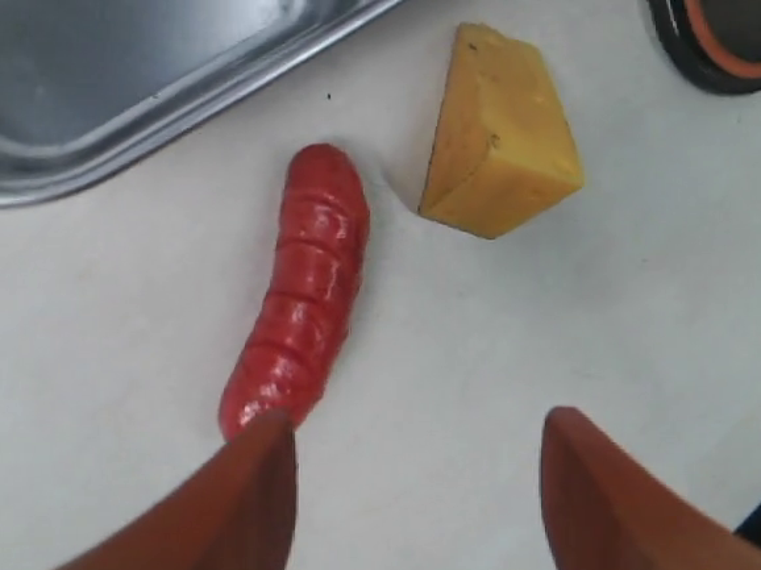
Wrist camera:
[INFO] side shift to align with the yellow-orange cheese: right by 2.4 cm
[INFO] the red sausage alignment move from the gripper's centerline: left by 3.2 cm, then up by 0.6 cm
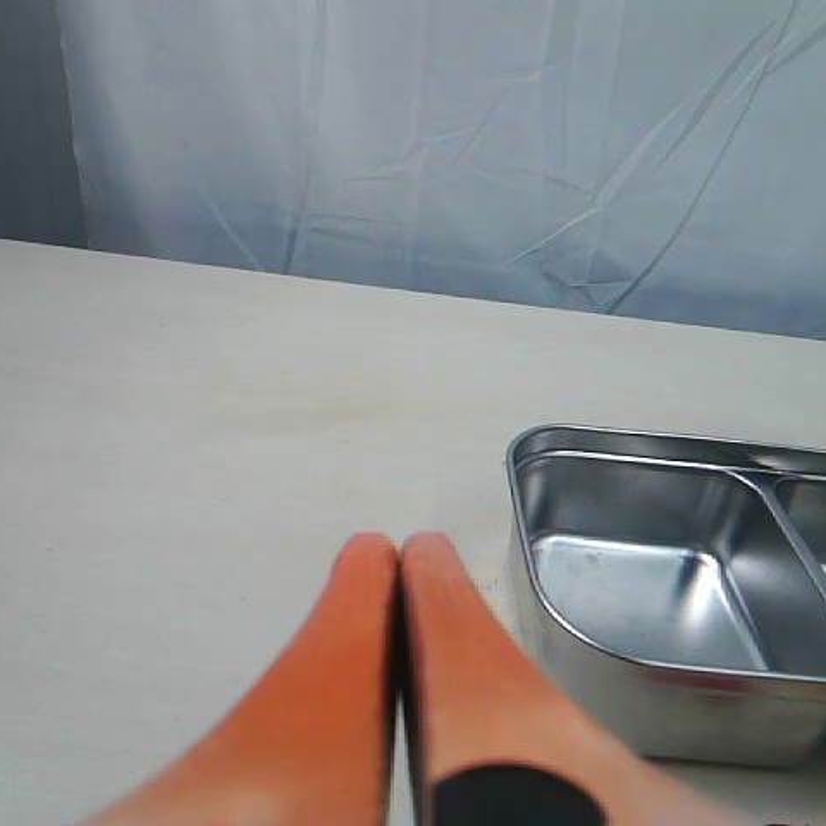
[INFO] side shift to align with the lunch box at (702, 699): right by 10.8 cm
